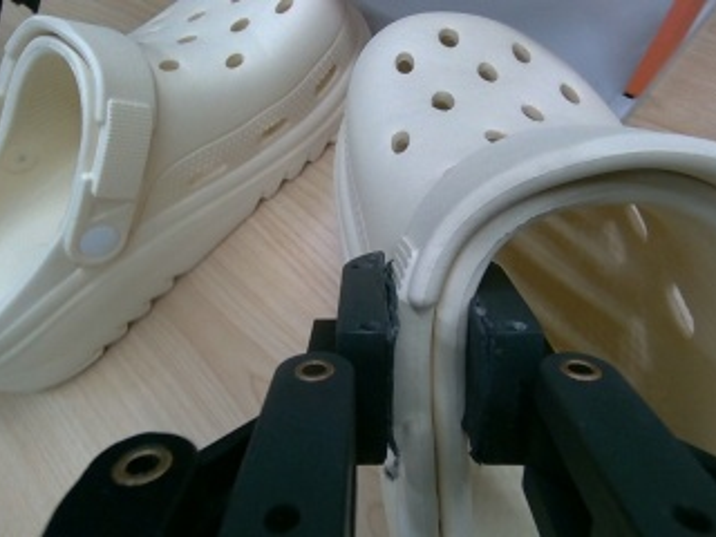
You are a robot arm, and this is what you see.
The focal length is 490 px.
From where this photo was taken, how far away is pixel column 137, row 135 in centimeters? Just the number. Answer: 18.3
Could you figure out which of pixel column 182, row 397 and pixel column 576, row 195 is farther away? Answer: pixel column 182, row 397
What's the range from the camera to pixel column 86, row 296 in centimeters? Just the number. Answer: 21.4
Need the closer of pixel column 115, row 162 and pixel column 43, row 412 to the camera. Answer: pixel column 115, row 162
